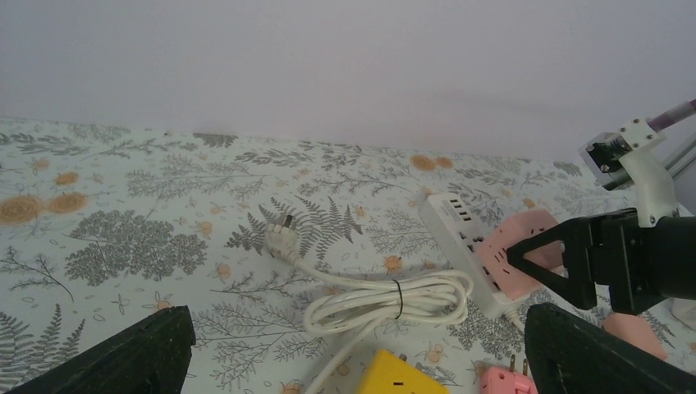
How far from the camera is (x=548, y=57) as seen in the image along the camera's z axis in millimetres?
494

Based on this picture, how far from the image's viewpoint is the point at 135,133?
0.46 meters

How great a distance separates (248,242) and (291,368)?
5.49 inches

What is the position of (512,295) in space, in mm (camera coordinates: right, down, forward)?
(161, 99, 349)

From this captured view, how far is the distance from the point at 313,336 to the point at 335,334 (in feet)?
0.07

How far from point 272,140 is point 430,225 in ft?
0.83

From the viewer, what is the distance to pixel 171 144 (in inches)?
18.29

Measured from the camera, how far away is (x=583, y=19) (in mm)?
461

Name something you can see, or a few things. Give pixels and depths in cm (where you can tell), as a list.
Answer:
- small pink plug (505,382)
- white strip (455,231): 42.0 cm
- pink adapter (505,236): 34.0 cm

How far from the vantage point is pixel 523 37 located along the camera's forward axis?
1.526ft

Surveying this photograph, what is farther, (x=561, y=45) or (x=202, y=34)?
(x=561, y=45)

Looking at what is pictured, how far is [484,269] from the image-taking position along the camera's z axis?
0.38 metres

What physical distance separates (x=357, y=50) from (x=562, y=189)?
1.367ft

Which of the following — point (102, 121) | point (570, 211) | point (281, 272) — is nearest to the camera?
point (281, 272)

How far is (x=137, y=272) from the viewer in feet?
1.08

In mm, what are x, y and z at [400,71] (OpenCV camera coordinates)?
(69, -167, 474)

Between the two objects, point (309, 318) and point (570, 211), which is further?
point (570, 211)

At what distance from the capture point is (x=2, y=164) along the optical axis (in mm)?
383
